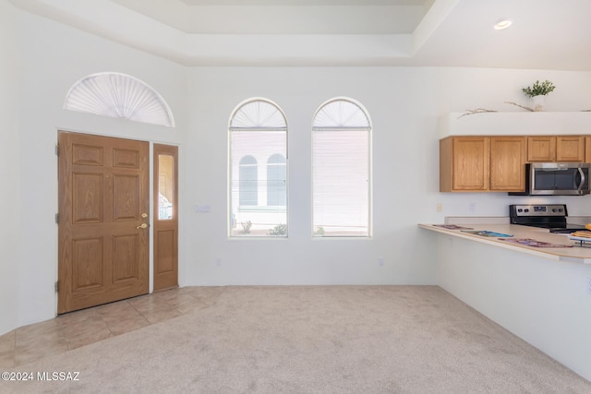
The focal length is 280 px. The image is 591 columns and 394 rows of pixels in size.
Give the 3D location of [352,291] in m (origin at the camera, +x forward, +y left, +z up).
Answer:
(4.15, -0.85, -1.41)

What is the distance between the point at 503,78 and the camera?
437 centimetres

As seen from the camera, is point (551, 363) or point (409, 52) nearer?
point (551, 363)

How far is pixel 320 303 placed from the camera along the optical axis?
3.70m

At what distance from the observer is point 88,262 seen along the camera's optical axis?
3535mm

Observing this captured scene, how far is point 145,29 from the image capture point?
3719 mm

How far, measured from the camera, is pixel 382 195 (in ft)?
14.5

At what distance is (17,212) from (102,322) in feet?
5.08

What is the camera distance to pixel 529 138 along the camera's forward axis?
3.96 m

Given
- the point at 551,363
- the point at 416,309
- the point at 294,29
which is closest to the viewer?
the point at 551,363

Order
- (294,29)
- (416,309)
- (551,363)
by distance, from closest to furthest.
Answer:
1. (551,363)
2. (416,309)
3. (294,29)

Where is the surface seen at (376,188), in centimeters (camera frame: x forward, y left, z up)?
(443, -129, 13)

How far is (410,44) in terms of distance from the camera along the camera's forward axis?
4062 millimetres

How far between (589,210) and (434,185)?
2.32 meters

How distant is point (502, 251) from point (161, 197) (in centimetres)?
452

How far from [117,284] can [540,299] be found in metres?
4.89

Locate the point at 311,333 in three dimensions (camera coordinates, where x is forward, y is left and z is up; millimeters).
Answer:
(2889, -169, -1428)

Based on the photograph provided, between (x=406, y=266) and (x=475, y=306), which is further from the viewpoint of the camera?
(x=406, y=266)

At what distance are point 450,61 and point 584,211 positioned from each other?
309 centimetres

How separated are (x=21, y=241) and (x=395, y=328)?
4274mm

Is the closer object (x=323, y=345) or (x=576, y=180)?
(x=323, y=345)

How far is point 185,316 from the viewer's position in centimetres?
330

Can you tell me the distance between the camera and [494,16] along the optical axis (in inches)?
120
